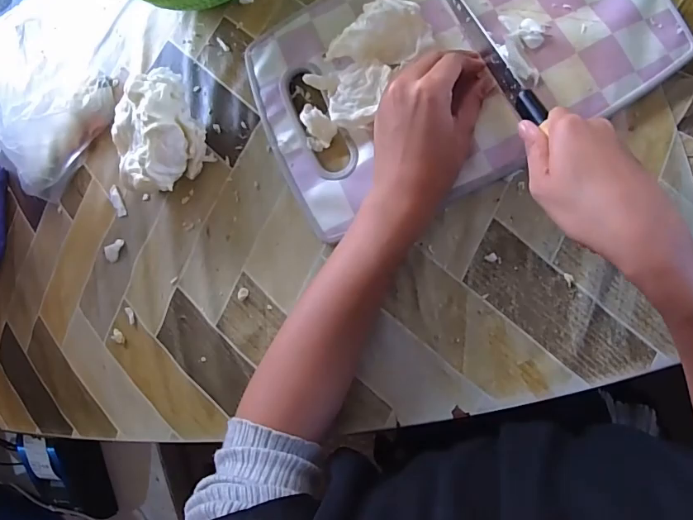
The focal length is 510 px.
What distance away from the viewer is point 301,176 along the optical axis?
0.402 metres

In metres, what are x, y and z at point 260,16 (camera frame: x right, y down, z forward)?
(-0.089, -0.232, 0.448)

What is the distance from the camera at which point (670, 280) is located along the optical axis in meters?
0.229

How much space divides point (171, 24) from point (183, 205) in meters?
0.206

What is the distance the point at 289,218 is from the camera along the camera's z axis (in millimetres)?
417

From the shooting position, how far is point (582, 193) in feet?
0.837

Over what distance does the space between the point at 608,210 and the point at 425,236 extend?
0.525 ft

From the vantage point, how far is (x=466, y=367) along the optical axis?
36.7 cm

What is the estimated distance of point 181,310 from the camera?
43.8 cm

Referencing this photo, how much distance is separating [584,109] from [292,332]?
0.272 m

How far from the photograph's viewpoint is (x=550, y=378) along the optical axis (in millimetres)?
346

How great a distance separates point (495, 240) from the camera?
367 mm

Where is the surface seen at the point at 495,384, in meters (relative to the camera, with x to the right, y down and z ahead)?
(0.108, 0.094, 0.358)

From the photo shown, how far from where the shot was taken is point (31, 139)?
0.471 m

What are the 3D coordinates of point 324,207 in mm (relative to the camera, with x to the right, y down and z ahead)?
(-17, -40, 393)
